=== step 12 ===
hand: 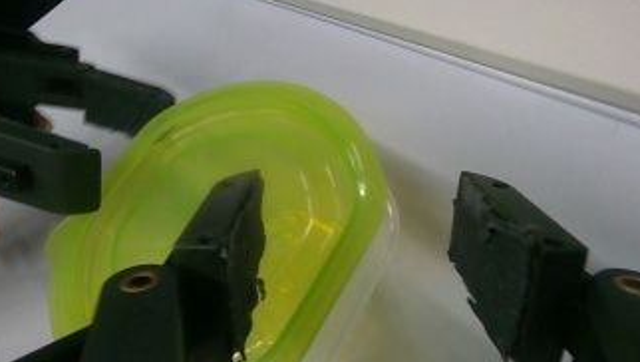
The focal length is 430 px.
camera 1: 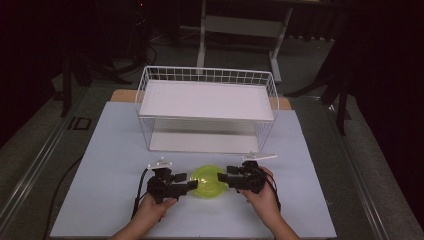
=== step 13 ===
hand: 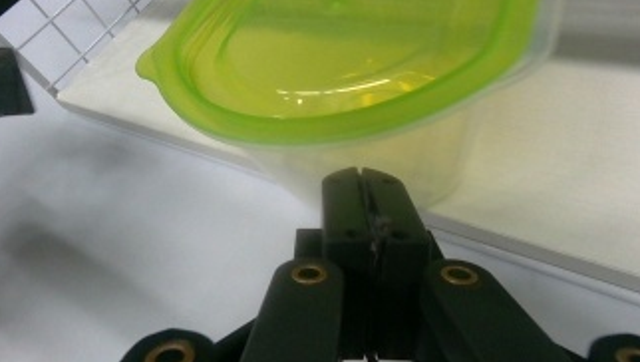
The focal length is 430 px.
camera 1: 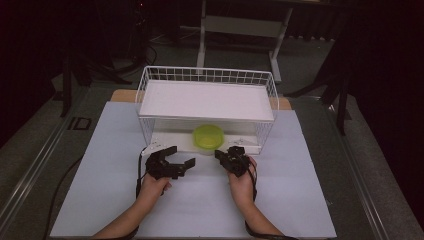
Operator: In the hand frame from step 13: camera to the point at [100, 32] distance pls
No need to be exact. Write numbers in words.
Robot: thirty-one centimetres
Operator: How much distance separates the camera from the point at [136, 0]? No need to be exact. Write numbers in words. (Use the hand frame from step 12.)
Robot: thirty-seven centimetres
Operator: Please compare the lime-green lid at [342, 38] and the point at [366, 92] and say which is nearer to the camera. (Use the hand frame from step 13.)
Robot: the point at [366, 92]
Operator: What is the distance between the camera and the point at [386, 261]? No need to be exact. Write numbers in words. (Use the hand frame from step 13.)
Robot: eight centimetres
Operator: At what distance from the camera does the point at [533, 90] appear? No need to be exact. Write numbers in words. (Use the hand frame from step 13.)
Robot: sixteen centimetres
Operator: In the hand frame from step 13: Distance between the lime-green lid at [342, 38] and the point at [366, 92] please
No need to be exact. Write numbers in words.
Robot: four centimetres
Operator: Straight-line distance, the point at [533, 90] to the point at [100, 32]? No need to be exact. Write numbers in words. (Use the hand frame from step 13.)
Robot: twenty-nine centimetres
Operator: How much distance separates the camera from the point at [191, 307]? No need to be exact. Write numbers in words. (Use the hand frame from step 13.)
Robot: sixteen centimetres
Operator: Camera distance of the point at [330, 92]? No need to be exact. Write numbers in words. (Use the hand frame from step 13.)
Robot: eighteen centimetres
